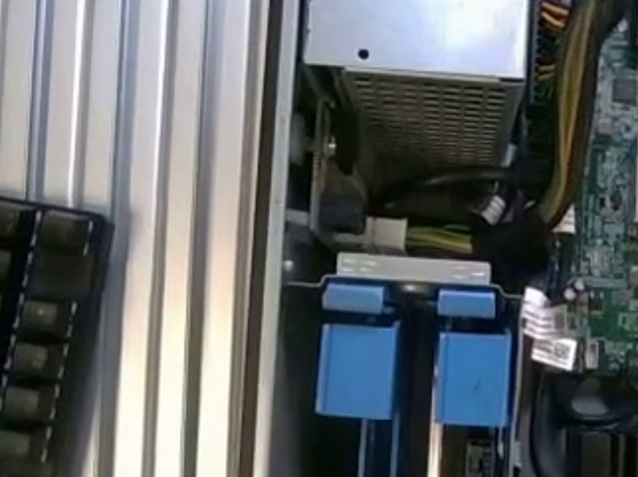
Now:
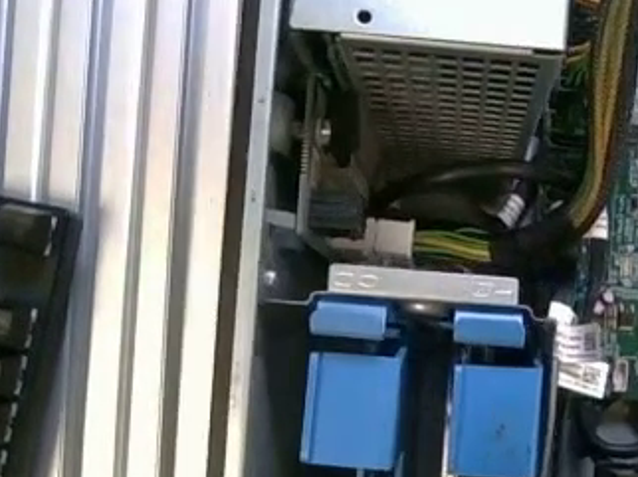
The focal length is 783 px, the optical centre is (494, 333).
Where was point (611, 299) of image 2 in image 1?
[582, 288]
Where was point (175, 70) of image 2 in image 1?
[194, 89]
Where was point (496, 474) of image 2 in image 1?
[474, 422]
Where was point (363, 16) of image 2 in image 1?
[363, 54]
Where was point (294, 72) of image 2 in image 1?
[305, 97]
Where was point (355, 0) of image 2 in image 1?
[356, 41]
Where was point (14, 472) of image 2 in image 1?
[59, 443]
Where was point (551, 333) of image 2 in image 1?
[519, 307]
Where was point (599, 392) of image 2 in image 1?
[568, 365]
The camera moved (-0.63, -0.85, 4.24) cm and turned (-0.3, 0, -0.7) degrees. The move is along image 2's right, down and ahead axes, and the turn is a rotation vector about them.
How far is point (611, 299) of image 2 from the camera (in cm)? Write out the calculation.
Same point in image 1: (582, 288)
Lens distortion: small
Without the rotation = (582, 288) rotated by (0.3, 0, 0.7) degrees = (583, 285)
Parallax in x = 583 - 611 = -28 px
Pixels from centre = 583 - 494 = 89 px
Depth = (focal length * move right - pixels from centre * move ahead) / parallax = (783 * (-0.63) - 89 * 4.24) / (-28) = (-493.29 - 377.36) / (-28) = -870.65 / (-28) = 31.1 cm
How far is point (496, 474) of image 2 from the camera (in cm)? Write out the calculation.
Same point in image 1: (474, 422)
Lens distortion: small
Without the rotation = (474, 422) rotated by (0.3, 0, 0.7) degrees = (473, 418)
Parallax in y = 418 - 474 = -56 px
Pixels from centre = 418 - 333 = 85 px
Depth = (focal length * move down - pixels from centre * move ahead) / parallax = (783 * (-0.85) - 85 * 4.24) / (-56) = (-665.55 - 360.4) / (-56) = -1025.95 / (-56) = 18.3 cm
